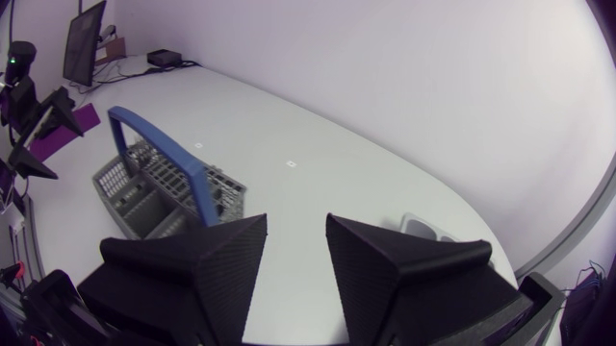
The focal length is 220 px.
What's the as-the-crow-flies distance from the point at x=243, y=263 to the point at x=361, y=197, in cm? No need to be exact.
43cm.
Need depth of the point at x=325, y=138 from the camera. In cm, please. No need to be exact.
62cm.
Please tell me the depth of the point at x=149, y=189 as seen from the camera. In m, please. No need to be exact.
0.28m.
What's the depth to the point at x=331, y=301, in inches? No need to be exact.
11in.
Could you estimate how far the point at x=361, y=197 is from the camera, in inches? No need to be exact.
19in.
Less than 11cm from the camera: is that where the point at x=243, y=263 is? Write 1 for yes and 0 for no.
1
